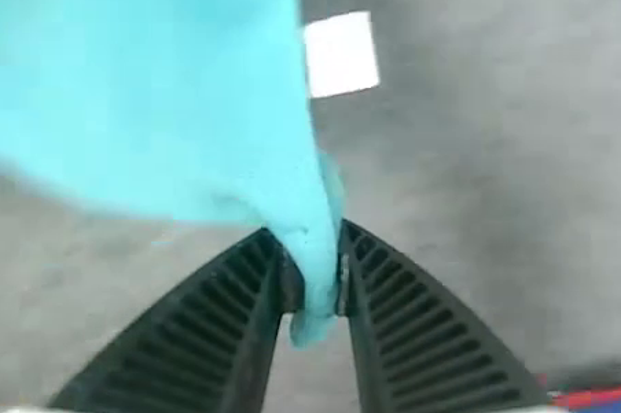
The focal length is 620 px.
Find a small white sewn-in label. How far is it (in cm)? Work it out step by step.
Position in the image: (342, 55)
Opposite edges: (333, 15), (346, 94)
Size in the image = sqrt((346 - 333)^2 + (94 - 15)^2) = 80 px
Physical size: about 4.0 cm
Distance from the camera = focal length * physical size / size in the image = 620 * 4.0 / 80 = 31.0 cm
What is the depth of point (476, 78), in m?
0.338
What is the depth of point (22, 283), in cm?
27.3
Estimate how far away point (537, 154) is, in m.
0.350
